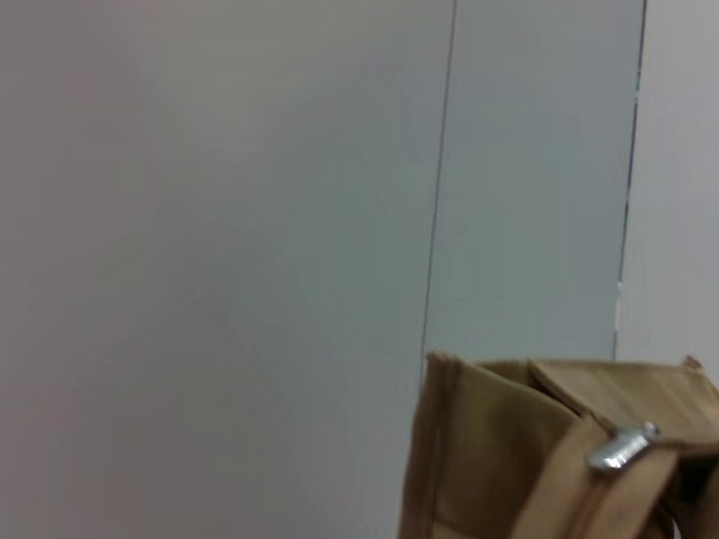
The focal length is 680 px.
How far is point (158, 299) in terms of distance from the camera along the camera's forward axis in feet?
1.499

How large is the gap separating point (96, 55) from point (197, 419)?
24.8 cm

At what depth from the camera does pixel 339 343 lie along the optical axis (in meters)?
0.569

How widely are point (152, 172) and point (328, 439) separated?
0.262 metres

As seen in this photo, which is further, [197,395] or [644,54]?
[644,54]

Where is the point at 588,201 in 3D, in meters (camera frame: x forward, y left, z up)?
(0.833, -0.285, 0.086)

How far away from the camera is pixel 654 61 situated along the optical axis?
0.888 metres

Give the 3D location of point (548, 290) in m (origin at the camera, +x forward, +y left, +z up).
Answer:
(0.786, -0.225, -0.020)

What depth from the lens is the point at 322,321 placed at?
1.820ft

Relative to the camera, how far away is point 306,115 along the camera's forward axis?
529mm

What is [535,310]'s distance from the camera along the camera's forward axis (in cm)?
77.0

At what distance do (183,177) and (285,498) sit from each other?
0.262 metres

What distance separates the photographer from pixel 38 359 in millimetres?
409

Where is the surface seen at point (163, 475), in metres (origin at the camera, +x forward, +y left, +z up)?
(0.469, 0.128, -0.138)

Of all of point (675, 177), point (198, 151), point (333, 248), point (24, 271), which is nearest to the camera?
point (24, 271)

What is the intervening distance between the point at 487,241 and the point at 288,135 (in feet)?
0.885

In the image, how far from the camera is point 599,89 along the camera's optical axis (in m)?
0.832

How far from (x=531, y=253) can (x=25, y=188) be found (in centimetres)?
52.8

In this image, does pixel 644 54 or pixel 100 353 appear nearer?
pixel 100 353

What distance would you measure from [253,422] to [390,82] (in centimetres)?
30.5

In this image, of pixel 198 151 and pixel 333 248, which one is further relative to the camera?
pixel 333 248

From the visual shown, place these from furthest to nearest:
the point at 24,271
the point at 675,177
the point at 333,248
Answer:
1. the point at 675,177
2. the point at 333,248
3. the point at 24,271

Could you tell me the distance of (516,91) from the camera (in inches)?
28.15
